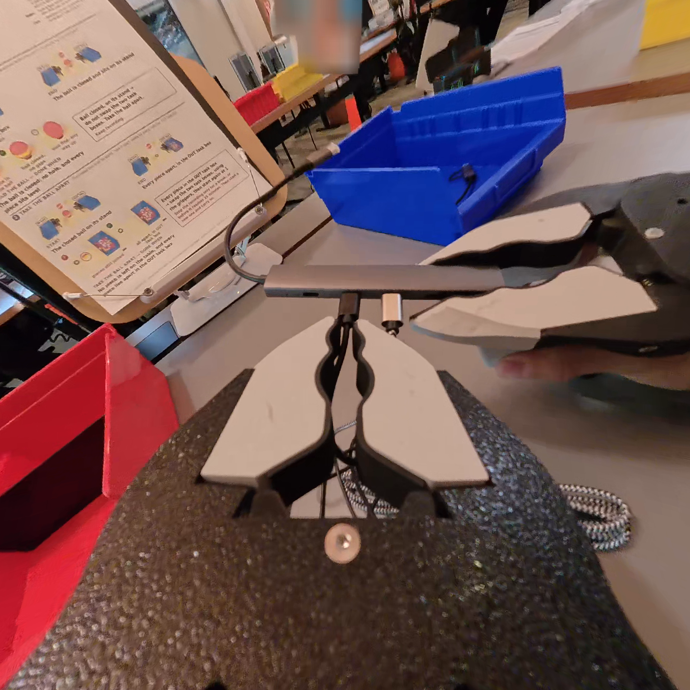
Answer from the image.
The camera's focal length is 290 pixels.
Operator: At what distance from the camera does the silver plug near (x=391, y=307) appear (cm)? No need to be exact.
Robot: 14 cm
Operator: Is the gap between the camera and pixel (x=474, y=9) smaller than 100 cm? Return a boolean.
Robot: false
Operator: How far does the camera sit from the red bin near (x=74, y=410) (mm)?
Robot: 386 mm
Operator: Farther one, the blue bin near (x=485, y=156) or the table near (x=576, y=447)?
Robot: the blue bin
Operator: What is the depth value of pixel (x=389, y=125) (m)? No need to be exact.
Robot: 0.52 m
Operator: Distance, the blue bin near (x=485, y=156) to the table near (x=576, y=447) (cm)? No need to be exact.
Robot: 44 cm
